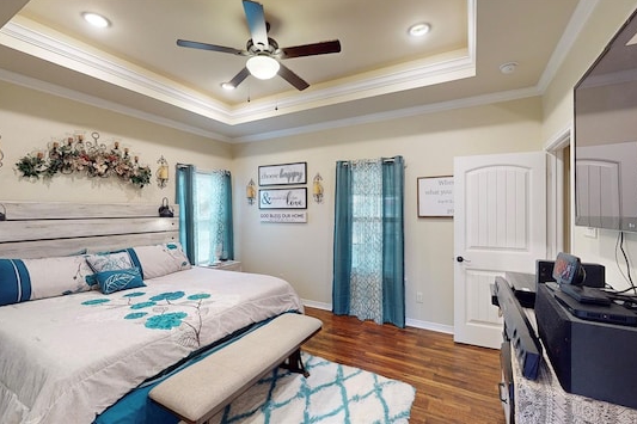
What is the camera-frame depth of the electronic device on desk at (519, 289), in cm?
149.0
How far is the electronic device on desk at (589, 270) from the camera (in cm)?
107.6
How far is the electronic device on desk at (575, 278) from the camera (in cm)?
95.6
